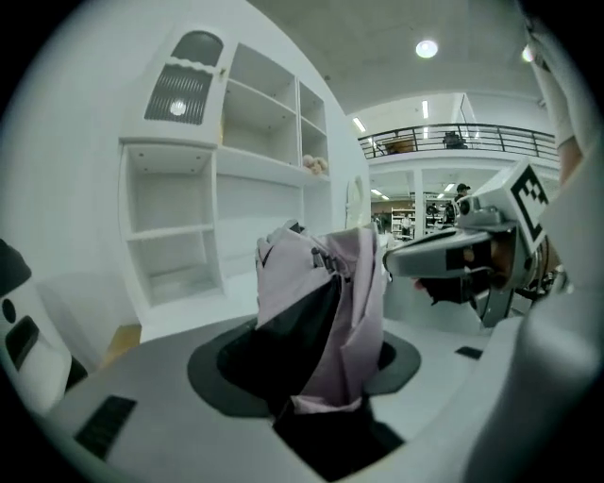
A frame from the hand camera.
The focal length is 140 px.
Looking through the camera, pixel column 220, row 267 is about 17 in away.
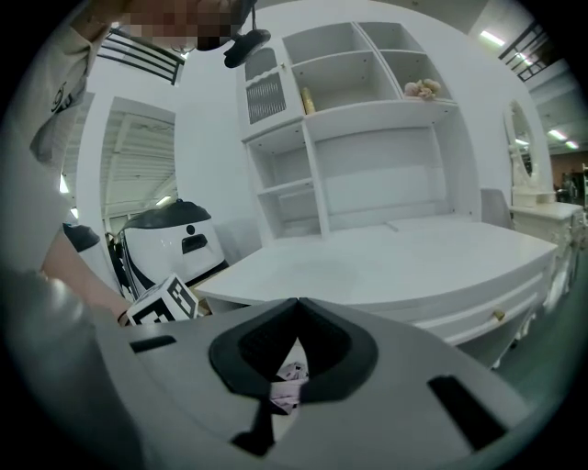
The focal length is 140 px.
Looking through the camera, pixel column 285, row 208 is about 32 in away.
